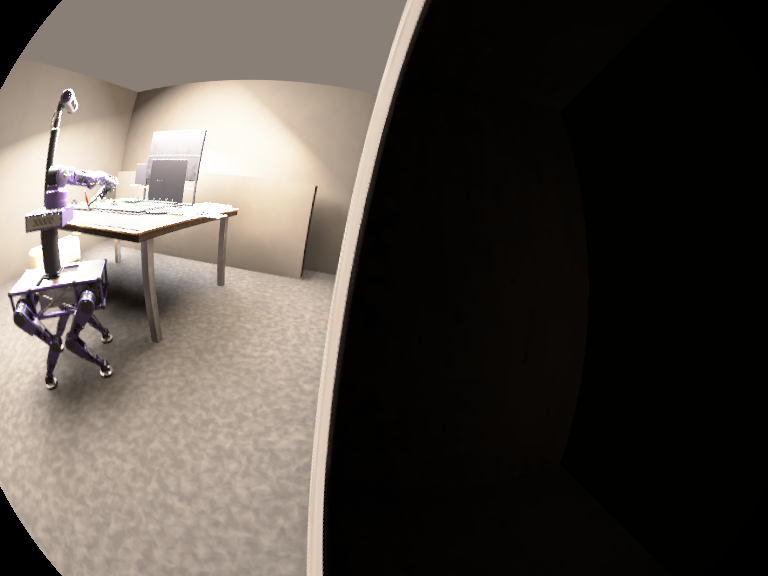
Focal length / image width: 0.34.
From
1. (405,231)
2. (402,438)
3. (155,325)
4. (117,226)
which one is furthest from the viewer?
(155,325)

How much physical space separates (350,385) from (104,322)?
2016 millimetres

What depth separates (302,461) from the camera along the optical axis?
0.88 meters

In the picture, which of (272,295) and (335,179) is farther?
(335,179)

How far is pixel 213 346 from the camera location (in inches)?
54.02

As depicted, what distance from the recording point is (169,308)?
5.091ft

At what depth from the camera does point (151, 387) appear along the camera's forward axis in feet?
2.90

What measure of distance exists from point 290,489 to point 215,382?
711 millimetres

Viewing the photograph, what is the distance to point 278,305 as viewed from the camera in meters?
2.13

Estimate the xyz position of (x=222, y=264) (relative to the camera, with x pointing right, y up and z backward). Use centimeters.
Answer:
(-149.4, 21.7, -208.6)

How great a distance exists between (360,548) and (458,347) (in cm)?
28.6

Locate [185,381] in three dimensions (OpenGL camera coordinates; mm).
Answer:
(-1045, -492, -1031)

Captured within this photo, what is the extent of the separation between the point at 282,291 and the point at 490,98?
2538 millimetres

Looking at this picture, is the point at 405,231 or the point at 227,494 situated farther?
the point at 227,494

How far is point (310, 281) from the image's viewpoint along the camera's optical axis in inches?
112.27

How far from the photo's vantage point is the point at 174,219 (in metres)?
1.23

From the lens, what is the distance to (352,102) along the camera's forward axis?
8.341ft

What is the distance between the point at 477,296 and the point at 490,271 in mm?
13

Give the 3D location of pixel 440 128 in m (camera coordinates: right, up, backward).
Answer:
(0.050, 0.141, -0.197)

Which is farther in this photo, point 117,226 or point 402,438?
point 117,226

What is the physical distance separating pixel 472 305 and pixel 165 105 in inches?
176.30

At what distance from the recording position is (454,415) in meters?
0.11

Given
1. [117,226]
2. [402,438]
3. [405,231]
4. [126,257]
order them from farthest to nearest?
[126,257] → [117,226] → [405,231] → [402,438]
